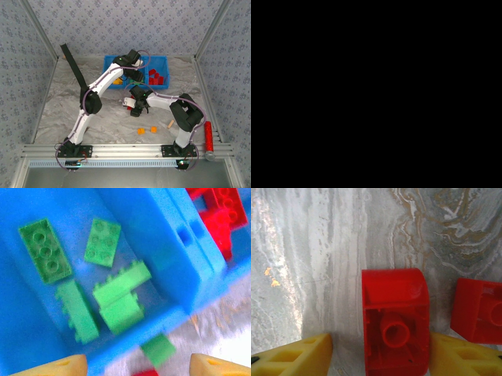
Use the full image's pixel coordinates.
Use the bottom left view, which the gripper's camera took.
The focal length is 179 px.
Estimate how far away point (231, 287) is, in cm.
24.1
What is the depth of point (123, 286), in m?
0.186
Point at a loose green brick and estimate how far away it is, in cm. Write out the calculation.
Pixel: (158, 349)
Edge pixels: (148, 357), (169, 340)
Span in pixels = sqrt((169 - 148)**2 + (357 - 340)**2) = 27 px
Real span ~ 3.0 cm
Depth = focal length * real span / span in pixels = 179 * 3.0 / 27 = 19.9 cm
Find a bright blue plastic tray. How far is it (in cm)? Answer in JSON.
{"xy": [169, 237], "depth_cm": 12.2}
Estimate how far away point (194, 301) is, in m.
0.146
